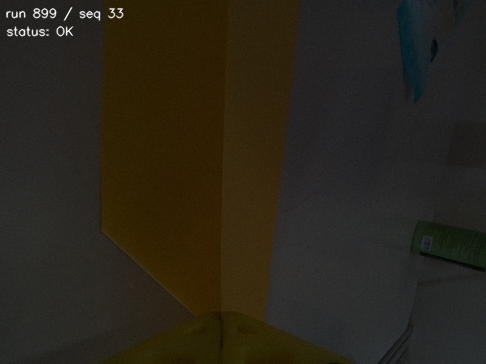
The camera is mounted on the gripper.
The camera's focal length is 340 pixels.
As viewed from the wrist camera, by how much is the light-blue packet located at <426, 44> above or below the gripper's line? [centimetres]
7.3 centimetres up
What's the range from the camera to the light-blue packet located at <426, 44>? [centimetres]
Roughly 29.3 centimetres
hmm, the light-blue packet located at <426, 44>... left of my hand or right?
Right
